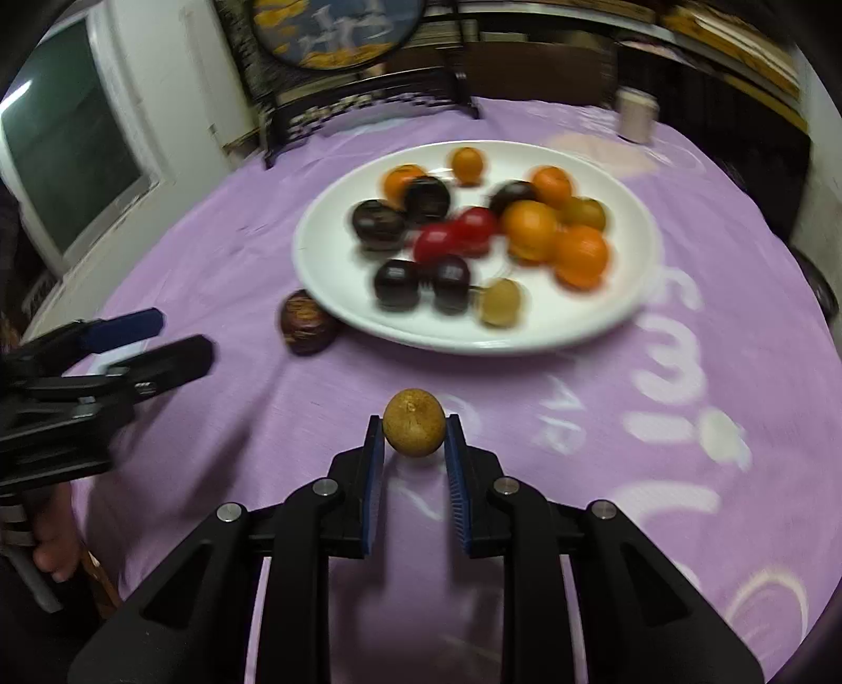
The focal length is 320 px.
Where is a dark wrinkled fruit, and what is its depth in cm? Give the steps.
Pixel: (378, 227)
Edges: (351, 225), (406, 225)
Size in pixels = 406 - 351 = 55 px
Real size ≈ 3.6 cm
Distance = focal length × real size / size in pixels = 320 × 3.6 / 55 = 20.9 cm
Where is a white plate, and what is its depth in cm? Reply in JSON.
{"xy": [331, 264], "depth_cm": 21.0}
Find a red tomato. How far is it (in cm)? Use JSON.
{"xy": [474, 227], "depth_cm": 19.0}
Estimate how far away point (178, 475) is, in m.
0.14
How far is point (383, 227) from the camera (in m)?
0.20
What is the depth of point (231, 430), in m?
0.16
